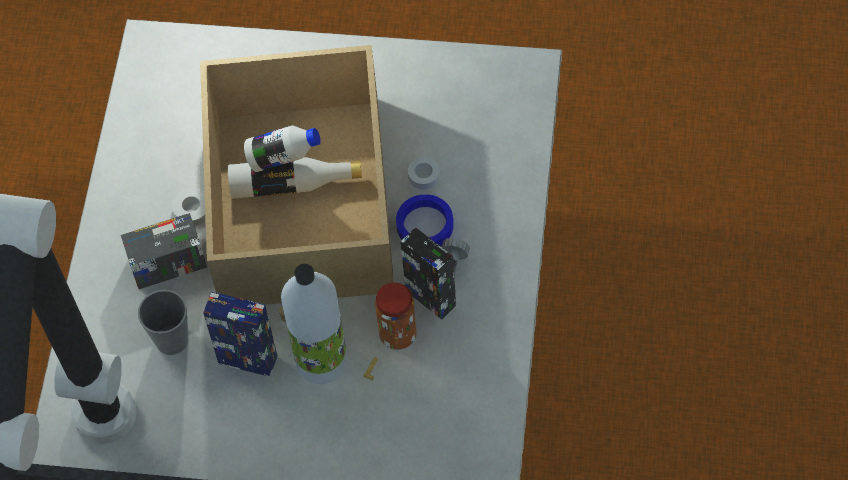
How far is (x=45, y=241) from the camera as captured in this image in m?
2.737

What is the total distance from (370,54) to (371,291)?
0.413 m

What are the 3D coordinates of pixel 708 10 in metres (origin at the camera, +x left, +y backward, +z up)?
(-0.649, -4.535, 0.524)

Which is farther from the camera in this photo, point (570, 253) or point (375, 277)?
point (570, 253)

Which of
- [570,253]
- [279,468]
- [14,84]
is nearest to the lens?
[279,468]

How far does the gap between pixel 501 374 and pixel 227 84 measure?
0.715m

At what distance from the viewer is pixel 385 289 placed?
3.263 meters

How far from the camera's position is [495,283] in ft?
11.189

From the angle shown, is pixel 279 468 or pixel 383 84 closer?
pixel 279 468

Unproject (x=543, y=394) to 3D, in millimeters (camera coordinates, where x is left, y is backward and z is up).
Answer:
(-245, -4077, -317)

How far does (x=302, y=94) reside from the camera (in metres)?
3.556

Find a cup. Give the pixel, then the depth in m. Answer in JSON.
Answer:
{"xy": [165, 320], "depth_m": 3.377}

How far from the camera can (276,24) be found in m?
4.567

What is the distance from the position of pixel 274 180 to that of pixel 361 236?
18.0 cm

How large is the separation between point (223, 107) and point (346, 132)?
0.740 feet

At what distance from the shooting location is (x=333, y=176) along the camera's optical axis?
3483 millimetres

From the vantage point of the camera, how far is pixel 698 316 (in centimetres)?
415.1

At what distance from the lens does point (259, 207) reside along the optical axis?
350.2 centimetres

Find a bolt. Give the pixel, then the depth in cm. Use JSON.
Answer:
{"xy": [456, 249], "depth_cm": 340.5}
